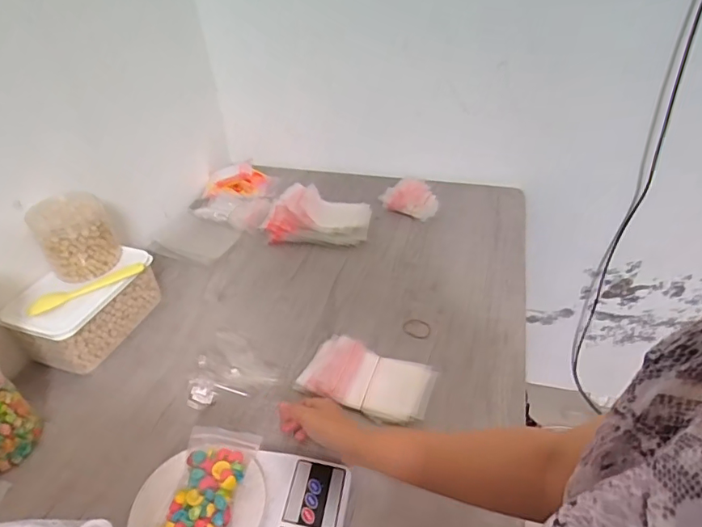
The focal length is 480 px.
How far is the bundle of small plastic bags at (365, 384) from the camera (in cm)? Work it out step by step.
Opposite edges: (311, 360), (428, 402)
Real size parallel to the image plane ≈ 16.3 cm
Apparent size = √((428 − 311)² + (402 − 360)²) = 124 px
Distance = focal length × real size ÷ apparent size = 480 × 16.3 ÷ 124 = 63.1 cm
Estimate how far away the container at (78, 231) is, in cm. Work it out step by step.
Opposite edges: (54, 196), (100, 276)
Real size parallel to the image plane ≈ 13.3 cm
Apparent size = √((100 − 54)² + (276 − 196)²) = 92 px
Distance = focal length × real size ÷ apparent size = 480 × 13.3 ÷ 92 = 69.4 cm
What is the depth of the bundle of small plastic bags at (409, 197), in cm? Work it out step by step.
Opposite edges: (384, 191), (438, 209)
Real size parallel to the image plane ≈ 11.5 cm
Apparent size = √((438 − 384)² + (209 − 191)²) = 57 px
Distance = focal length × real size ÷ apparent size = 480 × 11.5 ÷ 57 = 96.8 cm
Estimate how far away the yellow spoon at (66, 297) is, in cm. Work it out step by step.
Opposite edges: (27, 311), (144, 263)
Real size parallel to the image plane ≈ 17.6 cm
Apparent size = √((144 − 27)² + (311 − 263)²) = 126 px
Distance = focal length × real size ÷ apparent size = 480 × 17.6 ÷ 126 = 67.0 cm
